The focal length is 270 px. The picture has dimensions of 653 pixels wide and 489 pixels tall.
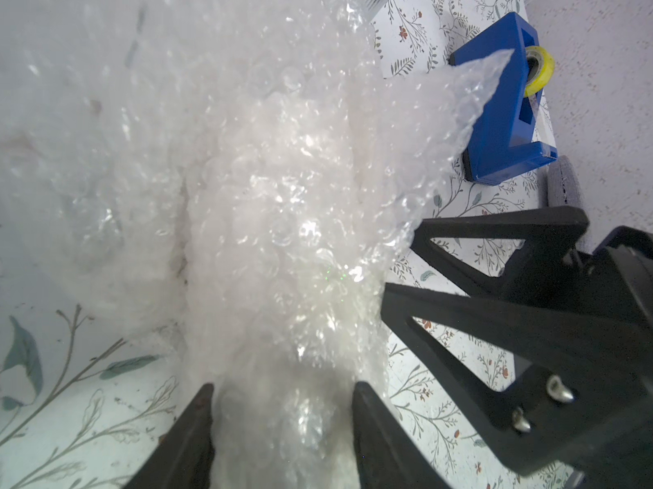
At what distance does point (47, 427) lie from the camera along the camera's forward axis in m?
0.104

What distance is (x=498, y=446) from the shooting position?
10.9 centimetres

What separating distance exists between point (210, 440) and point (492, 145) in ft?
1.193

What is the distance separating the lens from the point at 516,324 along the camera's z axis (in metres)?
0.098

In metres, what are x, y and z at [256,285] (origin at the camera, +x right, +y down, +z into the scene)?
(-0.023, 0.013, 0.088)

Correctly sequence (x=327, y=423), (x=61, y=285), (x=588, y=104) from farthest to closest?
1. (x=588, y=104)
2. (x=61, y=285)
3. (x=327, y=423)

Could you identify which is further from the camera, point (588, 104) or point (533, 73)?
point (588, 104)

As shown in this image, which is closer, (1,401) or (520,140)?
(1,401)

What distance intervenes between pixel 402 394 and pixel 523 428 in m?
0.131

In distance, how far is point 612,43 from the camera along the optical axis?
519 millimetres

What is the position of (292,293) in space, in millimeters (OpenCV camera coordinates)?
(-12, 15, 89)

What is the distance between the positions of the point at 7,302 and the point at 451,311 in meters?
0.180

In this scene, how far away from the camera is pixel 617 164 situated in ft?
1.755

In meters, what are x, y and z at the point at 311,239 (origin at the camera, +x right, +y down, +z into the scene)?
(-0.006, -0.002, 0.090)

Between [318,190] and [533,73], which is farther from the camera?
[533,73]

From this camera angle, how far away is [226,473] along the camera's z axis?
0.077 meters

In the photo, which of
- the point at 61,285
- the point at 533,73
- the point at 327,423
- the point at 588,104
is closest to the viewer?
the point at 327,423

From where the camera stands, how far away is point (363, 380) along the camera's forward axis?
97 mm

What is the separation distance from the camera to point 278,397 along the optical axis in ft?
0.268

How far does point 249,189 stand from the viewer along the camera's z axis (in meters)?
0.086

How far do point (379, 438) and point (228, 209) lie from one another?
0.243 feet
